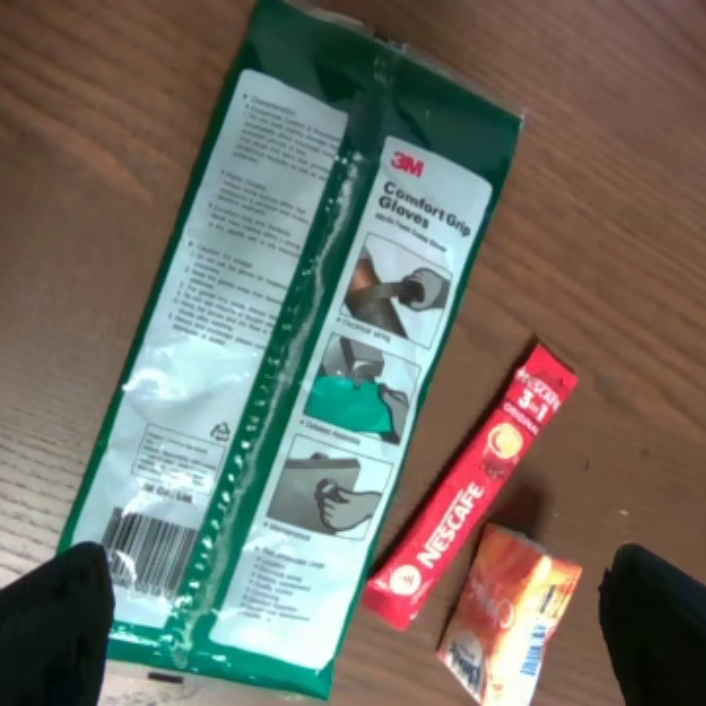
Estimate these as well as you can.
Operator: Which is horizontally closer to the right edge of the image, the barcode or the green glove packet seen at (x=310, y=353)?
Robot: The green glove packet.
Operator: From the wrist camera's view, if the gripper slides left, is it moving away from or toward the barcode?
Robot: Toward.
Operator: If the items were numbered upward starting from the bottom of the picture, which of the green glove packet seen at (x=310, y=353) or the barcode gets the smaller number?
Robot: The barcode.
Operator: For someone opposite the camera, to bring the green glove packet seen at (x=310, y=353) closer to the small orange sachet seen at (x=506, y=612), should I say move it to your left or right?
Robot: Left.
